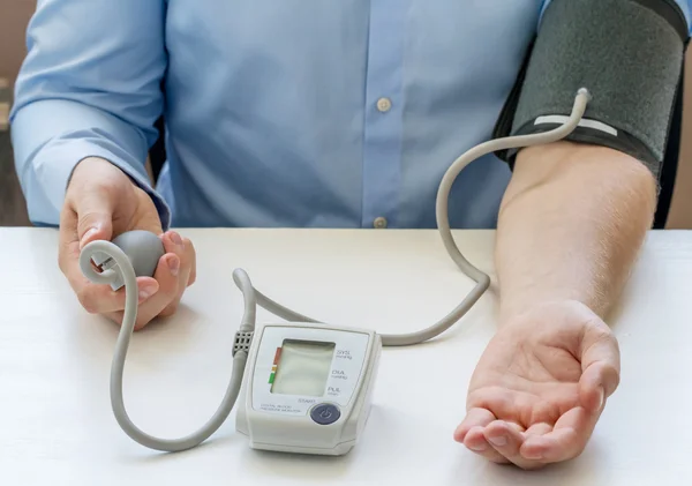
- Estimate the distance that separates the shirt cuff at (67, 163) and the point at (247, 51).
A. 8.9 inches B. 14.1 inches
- A.
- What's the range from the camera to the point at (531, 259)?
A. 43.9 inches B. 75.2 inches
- A.
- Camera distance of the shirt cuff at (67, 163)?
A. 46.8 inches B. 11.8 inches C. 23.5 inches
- A.
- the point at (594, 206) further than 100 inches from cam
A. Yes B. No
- B.
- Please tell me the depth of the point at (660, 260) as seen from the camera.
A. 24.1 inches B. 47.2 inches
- B.
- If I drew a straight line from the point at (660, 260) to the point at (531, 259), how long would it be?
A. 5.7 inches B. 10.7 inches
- A.
